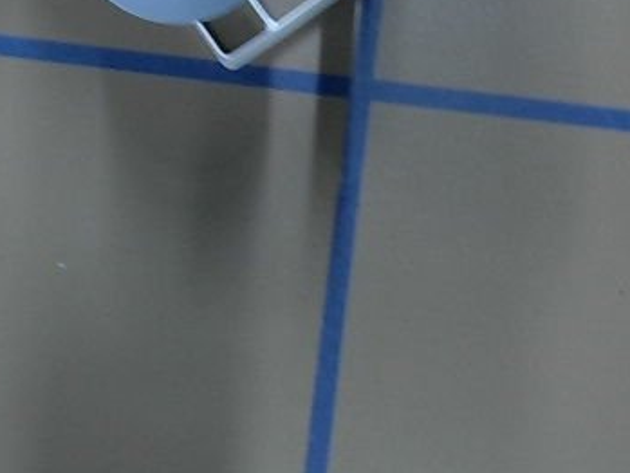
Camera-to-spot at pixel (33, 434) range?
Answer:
36.6 cm.
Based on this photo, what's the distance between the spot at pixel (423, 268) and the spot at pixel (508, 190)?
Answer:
5.2 cm.
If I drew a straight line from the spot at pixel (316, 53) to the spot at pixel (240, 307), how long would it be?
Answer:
12.2 cm.
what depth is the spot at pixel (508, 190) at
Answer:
37.8 cm.
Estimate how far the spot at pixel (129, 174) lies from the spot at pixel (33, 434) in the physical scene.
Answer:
12.4 cm.
